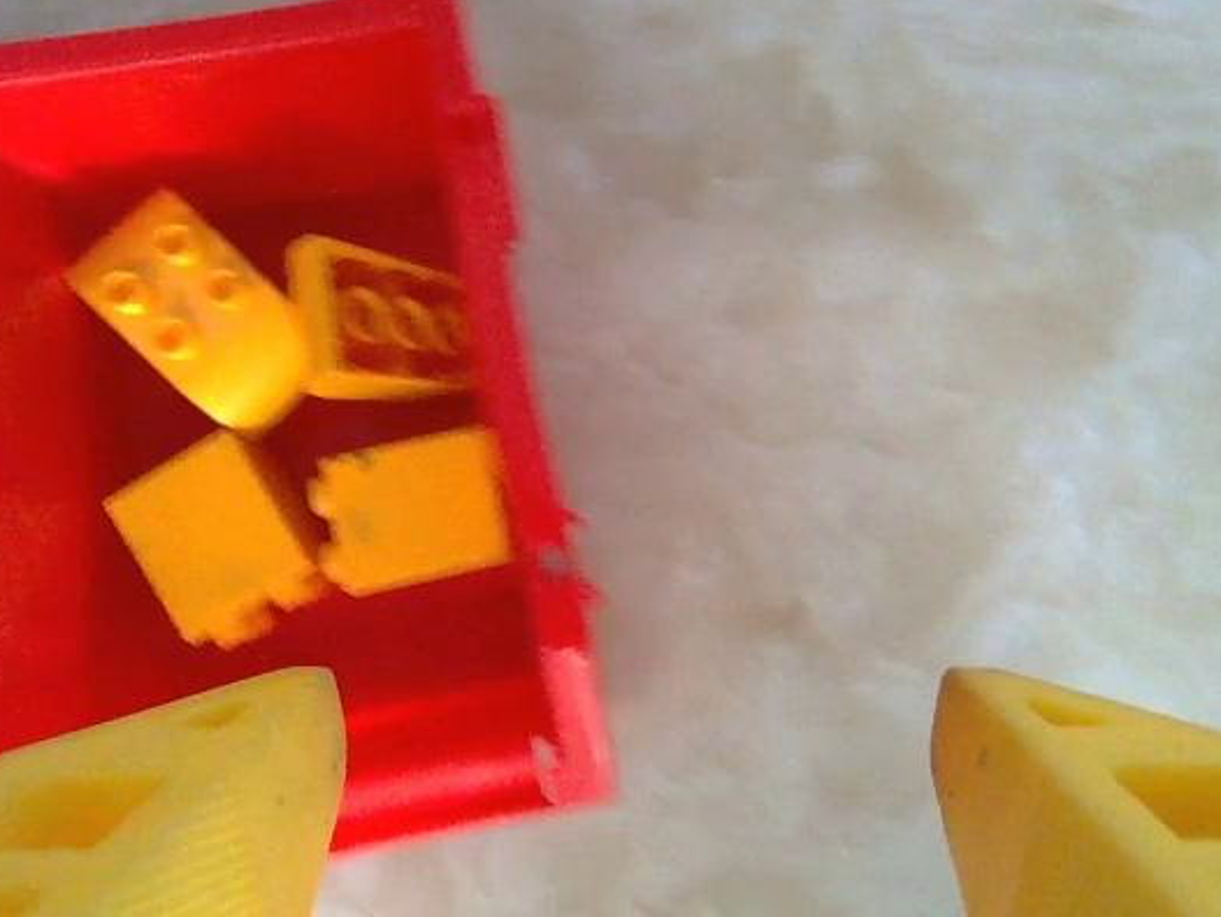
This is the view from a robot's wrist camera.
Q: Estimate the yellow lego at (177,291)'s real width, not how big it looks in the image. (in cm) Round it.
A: About 3 cm across.
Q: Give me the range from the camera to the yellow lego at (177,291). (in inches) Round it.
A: Roughly 8 in from the viewpoint.
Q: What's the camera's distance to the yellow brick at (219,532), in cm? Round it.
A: Close to 21 cm.
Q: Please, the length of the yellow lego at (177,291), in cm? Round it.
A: Probably 6 cm.
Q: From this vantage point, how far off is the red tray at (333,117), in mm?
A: Around 212 mm.
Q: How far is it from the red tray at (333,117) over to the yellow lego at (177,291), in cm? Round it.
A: Best guess: 5 cm.
